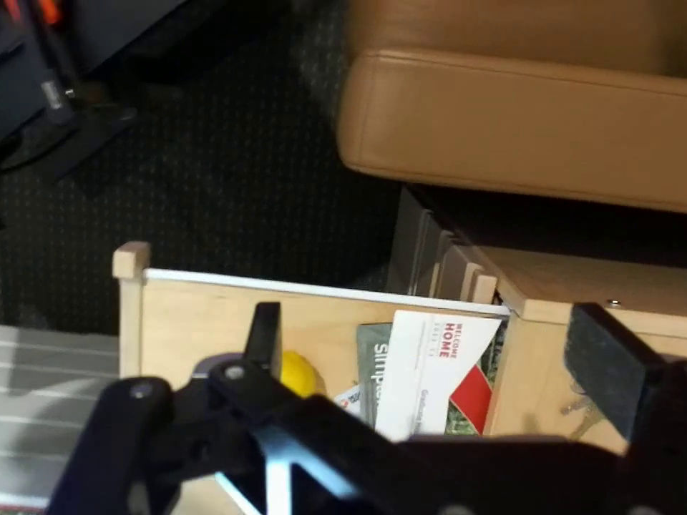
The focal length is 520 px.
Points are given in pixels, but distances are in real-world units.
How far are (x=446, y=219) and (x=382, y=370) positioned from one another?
32.6 cm

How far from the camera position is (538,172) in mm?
460

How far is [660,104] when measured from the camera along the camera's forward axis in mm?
446

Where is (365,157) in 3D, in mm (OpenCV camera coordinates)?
(19, -87, 457)

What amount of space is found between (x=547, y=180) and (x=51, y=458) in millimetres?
750

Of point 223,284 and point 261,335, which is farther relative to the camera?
point 223,284

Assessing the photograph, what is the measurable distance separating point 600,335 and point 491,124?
33.7cm

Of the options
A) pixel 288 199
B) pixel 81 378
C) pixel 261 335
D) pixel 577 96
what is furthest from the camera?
pixel 288 199

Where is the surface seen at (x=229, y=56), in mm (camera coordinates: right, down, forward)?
(-239, -421, 1094)

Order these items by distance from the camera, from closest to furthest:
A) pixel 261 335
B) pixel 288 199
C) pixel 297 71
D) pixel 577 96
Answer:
pixel 261 335, pixel 577 96, pixel 297 71, pixel 288 199

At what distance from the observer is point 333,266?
122.8cm

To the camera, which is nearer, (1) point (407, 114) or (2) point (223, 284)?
(1) point (407, 114)

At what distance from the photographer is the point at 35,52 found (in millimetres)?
349

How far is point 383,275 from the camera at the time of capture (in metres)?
1.23

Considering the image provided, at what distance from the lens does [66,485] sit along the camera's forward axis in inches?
3.22

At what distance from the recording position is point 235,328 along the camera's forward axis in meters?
0.49

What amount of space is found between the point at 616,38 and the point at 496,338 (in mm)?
440

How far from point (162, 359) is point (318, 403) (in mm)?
446

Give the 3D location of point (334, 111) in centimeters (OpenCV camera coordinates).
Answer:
(-2.0, -31.3, 112.9)

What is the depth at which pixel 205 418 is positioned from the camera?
110 millimetres

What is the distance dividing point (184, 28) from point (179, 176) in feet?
1.00

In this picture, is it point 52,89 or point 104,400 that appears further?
point 52,89

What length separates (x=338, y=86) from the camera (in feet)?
3.66
